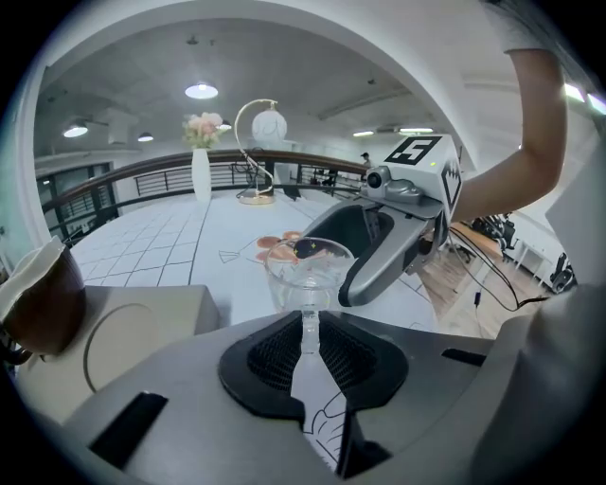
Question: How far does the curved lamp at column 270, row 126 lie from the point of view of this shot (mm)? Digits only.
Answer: 409

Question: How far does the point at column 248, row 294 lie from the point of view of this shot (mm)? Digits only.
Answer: 162

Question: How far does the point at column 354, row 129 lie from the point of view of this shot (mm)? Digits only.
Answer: 4921

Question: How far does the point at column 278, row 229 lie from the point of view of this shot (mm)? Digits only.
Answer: 331

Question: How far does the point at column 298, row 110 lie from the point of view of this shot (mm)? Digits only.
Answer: 4038

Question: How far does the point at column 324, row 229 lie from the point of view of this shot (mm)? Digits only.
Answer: 179

